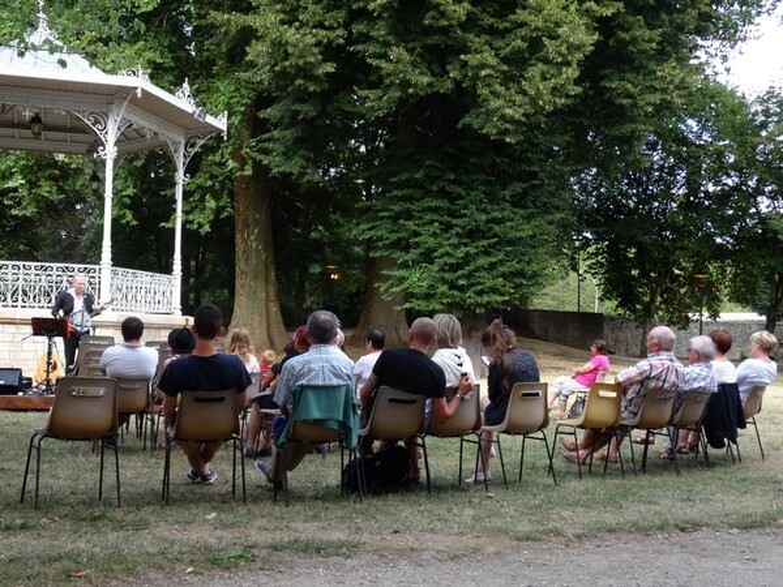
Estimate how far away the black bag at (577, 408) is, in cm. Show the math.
Opposite edges: (581, 394), (572, 419)
True size ≈ 35.1 cm
Size in the image = √((581 - 572)² + (419 - 394)²) = 27 px
Focal length ≈ 980 px
Distance = focal length × true size / size in the image = 980 × 35.1 / 27 = 1274.0 cm
